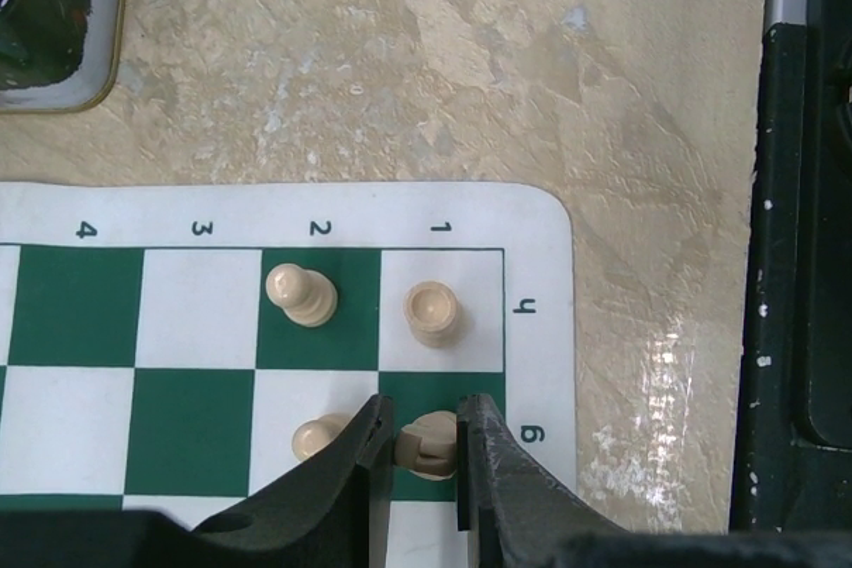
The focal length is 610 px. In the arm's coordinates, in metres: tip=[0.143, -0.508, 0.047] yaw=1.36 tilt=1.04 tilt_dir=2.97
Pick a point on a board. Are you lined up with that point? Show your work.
Board: pixel (96, 378)
Where the gripper would land, going straight down: (441, 411)
Gap right in the image: about -0.105 m
Gap up in the image: about 0.010 m
Image right, in the arm's axes = (cos(yaw), sin(yaw)) = (cos(1.36), sin(1.36)) = (0.209, 0.978)
Image up, in the arm's axes = (-sin(yaw), cos(yaw)) = (-0.978, 0.209)
Move = gap right * image right + gap up * image up = -0.105 * (0.209, 0.978) + 0.010 * (-0.978, 0.209) = (-0.032, -0.101) m
Target = tip + move = (0.143, -0.508) + (-0.032, -0.101) = (0.111, -0.609) m
Length of the move = sqrt((-0.032)^2 + (-0.101)^2) = 0.106 m
Lined up (within 0.02 m)? 0.106 >= 0.02, so no
